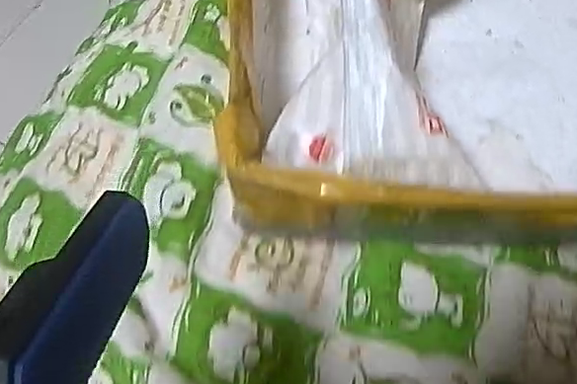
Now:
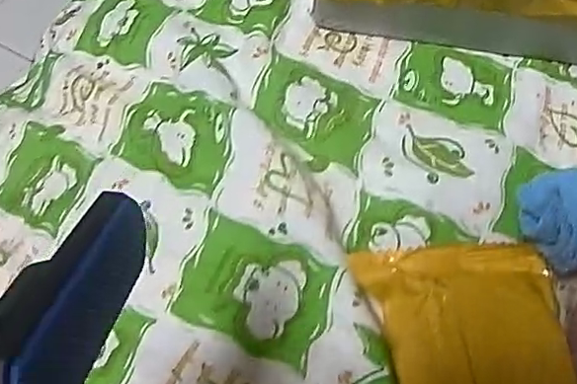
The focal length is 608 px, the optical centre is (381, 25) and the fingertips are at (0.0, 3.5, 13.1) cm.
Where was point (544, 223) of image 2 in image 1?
out of view
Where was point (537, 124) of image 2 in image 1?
[518, 339]
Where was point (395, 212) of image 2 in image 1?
out of view
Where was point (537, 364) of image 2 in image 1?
out of view
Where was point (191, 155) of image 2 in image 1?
out of view
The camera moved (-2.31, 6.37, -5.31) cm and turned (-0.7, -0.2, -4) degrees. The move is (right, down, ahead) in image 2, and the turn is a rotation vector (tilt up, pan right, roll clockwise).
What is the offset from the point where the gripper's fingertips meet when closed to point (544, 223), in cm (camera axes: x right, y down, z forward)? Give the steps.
Match in image 1: out of view, so can't triangulate
Estimated depth: about 17.0 cm
Right of the camera: about 4.9 cm
Down from the camera: about 5.9 cm
Offset = (right, down, depth) - fingertips = (4.9, 5.9, 17.0) - (0.0, 3.5, 13.1) = (4.9, 2.4, 3.9) cm
Would the fingertips close on that exact spot? no
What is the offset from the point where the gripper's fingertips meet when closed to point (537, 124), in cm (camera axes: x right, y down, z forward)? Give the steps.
Match in image 1: (518, 339)
Lens distortion: too large to triangulate
Estimated depth: about 22.8 cm
Right of the camera: about 6.1 cm
Down from the camera: about 3.9 cm
Offset = (right, down, depth) - fingertips = (6.1, 3.9, 22.8) - (0.0, 3.5, 13.1) = (6.1, 0.4, 9.7) cm
Would the fingertips close on that exact spot? no
